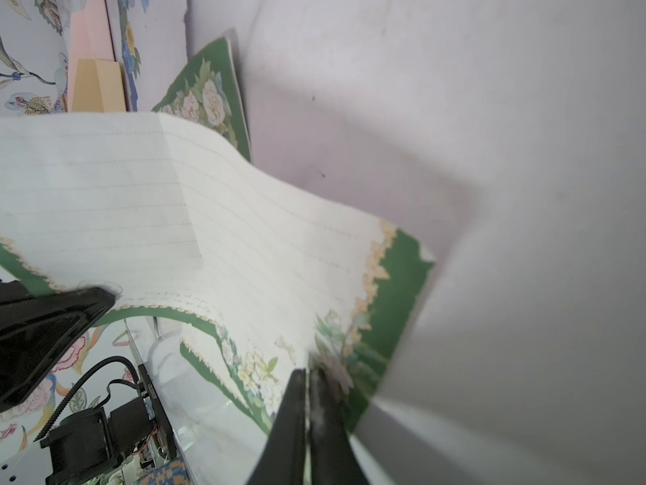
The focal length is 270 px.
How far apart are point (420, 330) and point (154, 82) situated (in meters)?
0.192

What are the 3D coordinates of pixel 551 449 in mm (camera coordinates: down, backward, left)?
(34, -52, -40)

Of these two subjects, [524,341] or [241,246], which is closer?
[524,341]

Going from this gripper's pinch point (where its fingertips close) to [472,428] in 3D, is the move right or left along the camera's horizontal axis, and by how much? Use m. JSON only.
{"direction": "right", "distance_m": 0.038}

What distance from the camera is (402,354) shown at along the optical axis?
0.231 ft

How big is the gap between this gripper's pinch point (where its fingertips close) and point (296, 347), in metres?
0.013

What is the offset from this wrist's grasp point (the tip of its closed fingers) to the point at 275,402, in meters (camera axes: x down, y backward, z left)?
(0.017, -0.021, 0.016)

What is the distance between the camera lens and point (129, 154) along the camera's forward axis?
0.097 metres

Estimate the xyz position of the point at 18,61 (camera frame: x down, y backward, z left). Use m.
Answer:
(-0.339, -0.495, 0.615)

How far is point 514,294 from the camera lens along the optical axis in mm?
50

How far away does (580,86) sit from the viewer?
38 mm

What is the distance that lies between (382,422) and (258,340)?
59mm

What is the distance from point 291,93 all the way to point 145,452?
60.7 cm

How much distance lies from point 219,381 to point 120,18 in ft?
0.808

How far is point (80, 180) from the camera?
9.6cm

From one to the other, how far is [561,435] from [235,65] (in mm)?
123

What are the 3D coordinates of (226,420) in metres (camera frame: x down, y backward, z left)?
(0.117, -0.192, 0.069)

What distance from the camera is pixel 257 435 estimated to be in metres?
0.154

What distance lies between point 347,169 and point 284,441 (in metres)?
0.064

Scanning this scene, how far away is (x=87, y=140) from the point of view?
3.59 inches

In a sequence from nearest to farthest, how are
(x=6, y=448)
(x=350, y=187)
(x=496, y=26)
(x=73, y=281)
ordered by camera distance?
(x=496, y=26) < (x=350, y=187) < (x=73, y=281) < (x=6, y=448)

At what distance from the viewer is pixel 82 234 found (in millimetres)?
106

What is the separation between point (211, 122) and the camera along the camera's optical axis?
110 mm

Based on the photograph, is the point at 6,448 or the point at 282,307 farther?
the point at 6,448

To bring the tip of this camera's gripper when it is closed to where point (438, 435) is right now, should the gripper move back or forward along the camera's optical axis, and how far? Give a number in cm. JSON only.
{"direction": "back", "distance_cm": 2.8}

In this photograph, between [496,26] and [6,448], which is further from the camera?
[6,448]

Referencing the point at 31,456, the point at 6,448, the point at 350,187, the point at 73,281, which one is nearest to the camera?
the point at 350,187
